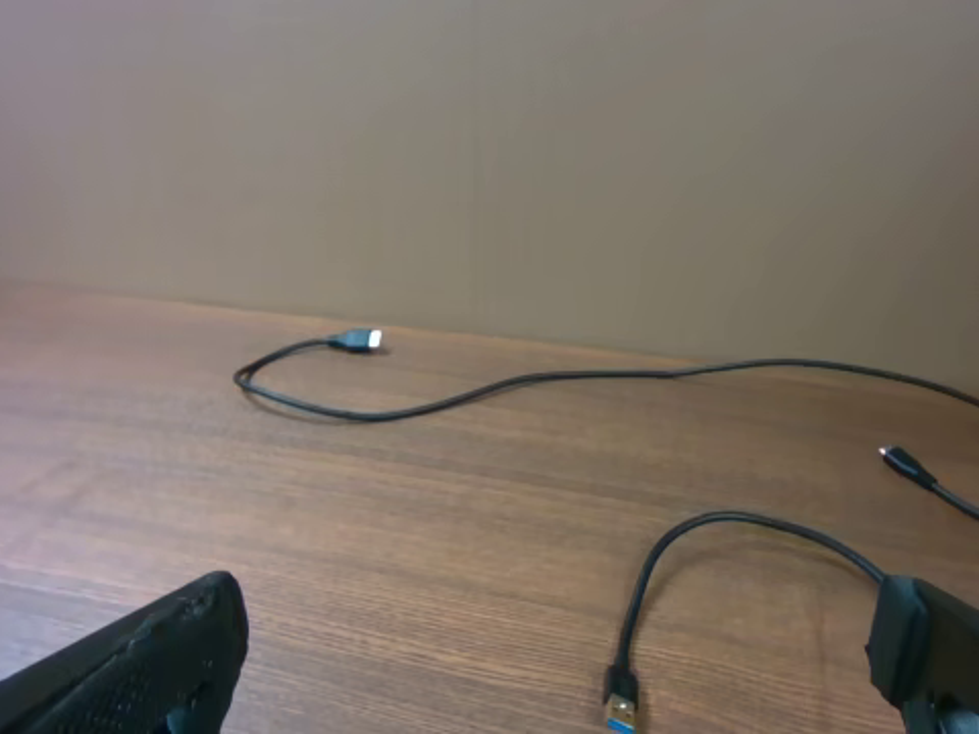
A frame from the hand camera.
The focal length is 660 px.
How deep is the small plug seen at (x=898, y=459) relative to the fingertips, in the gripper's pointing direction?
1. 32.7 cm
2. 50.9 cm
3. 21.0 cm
1.
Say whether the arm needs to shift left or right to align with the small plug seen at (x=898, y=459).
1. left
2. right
2.
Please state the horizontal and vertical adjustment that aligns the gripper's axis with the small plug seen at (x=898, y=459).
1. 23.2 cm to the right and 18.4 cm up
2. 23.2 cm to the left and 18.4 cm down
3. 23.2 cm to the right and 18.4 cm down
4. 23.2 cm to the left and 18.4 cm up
3.
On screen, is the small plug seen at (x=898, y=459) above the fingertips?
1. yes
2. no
1.
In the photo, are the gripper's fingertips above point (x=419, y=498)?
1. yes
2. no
2.
